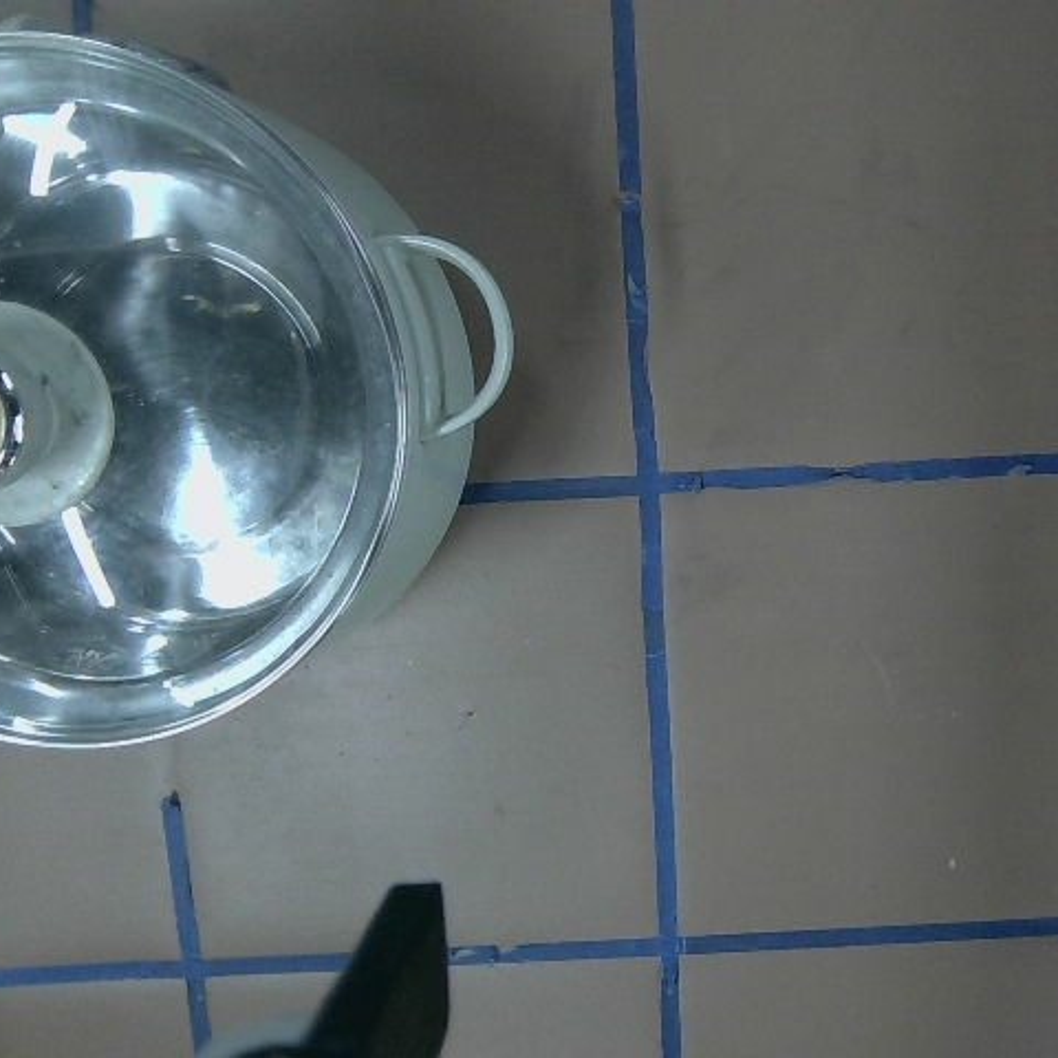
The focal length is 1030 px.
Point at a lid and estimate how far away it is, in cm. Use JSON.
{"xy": [188, 397], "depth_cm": 43.7}
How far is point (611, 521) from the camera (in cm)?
49.6
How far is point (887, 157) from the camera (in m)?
0.471
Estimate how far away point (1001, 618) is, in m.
0.505
